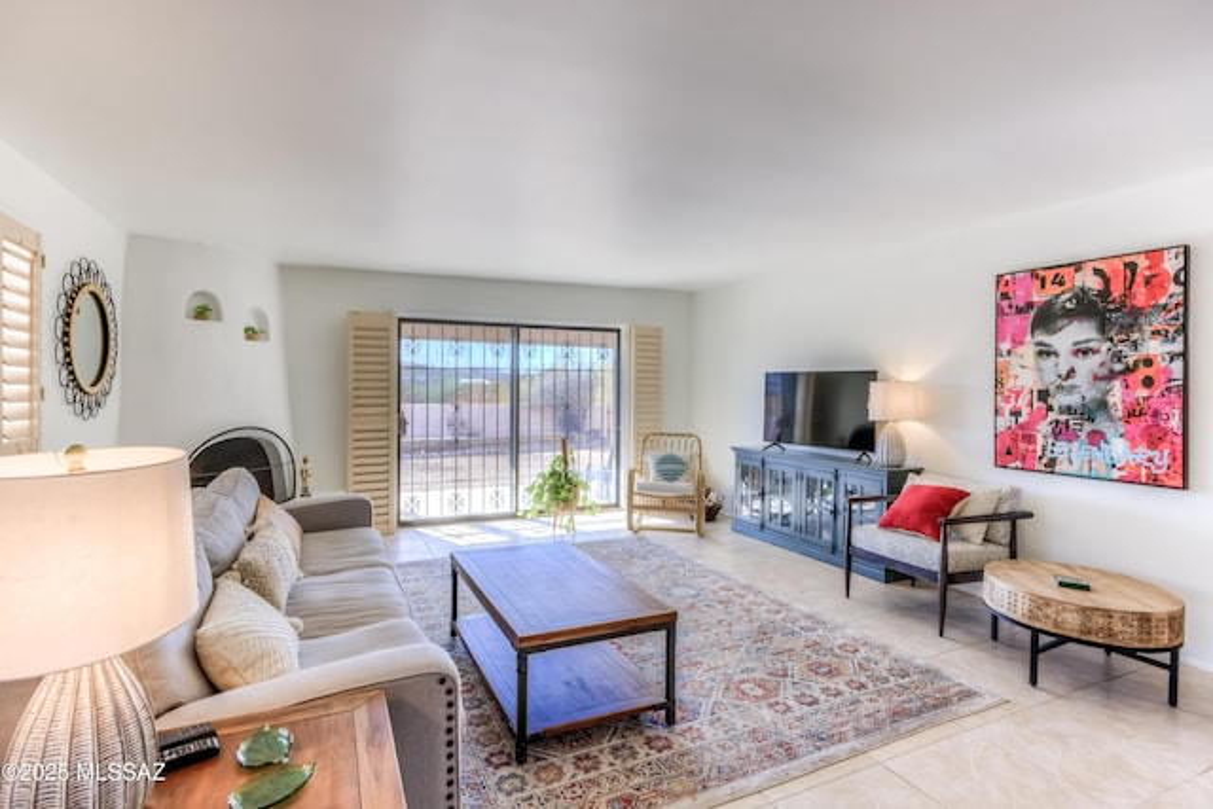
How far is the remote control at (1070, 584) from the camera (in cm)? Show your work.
Edge pixels: (1054, 580), (1091, 586)
Physical span across the view ≈ 17.2 cm
Apparent span = √((1091 − 1054)² + (586 − 580)²) = 37 px
Focal length ≈ 620 px
Depth = focal length × physical span / apparent span = 620 × 17.2 / 37 = 288.2 cm
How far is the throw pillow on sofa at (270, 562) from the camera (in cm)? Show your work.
Edge pixels: (244, 544), (296, 582)
Physical span across the view ≈ 24.5 cm
Apparent span = √((296 − 244)² + (582 − 544)²) = 64 px
Depth = focal length × physical span / apparent span = 620 × 24.5 / 64 = 237.3 cm
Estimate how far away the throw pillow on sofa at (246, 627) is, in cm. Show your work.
Edge pixels: (225, 576), (225, 692)
Physical span across the view ≈ 30.8 cm
Apparent span = 692 − 576 = 116 px
Depth = focal length × physical span / apparent span = 620 × 30.8 / 116 = 164.6 cm
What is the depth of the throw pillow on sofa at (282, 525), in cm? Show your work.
Edge pixels: (262, 494), (300, 566)
Physical span across the view ≈ 41.8 cm
Apparent span = √((300 − 262)² + (566 − 494)²) = 81 px
Depth = focal length × physical span / apparent span = 620 × 41.8 / 81 = 320.0 cm
